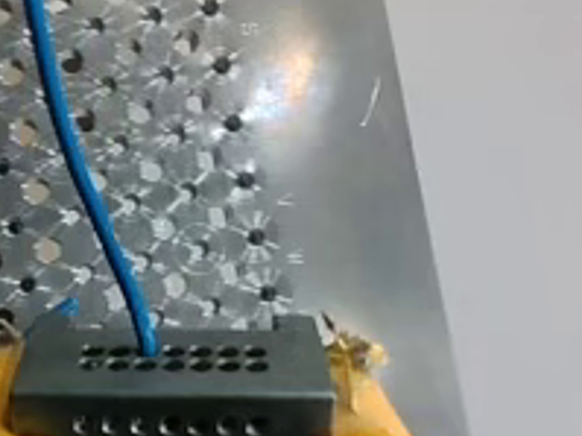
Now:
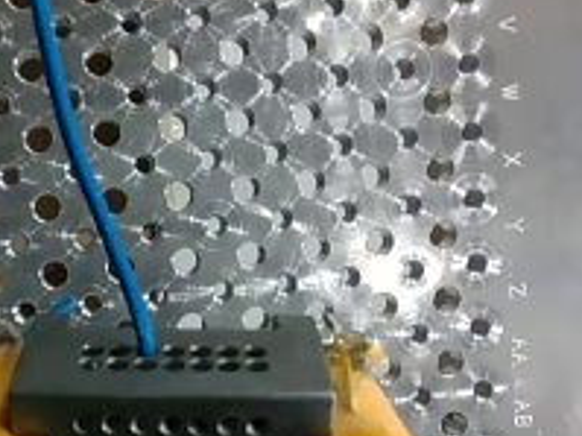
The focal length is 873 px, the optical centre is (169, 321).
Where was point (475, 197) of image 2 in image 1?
hidden
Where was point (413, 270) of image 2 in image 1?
hidden
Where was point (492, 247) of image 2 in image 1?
hidden
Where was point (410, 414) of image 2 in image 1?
out of view
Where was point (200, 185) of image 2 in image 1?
hidden
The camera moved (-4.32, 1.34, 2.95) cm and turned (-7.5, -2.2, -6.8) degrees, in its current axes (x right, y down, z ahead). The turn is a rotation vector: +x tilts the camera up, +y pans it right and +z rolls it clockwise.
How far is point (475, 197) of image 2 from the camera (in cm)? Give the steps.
In image 1: hidden, so can't triangulate
Depth by eye: about 27.1 cm
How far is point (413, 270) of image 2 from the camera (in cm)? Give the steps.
In image 1: hidden, so can't triangulate
Depth by eye: about 27.3 cm
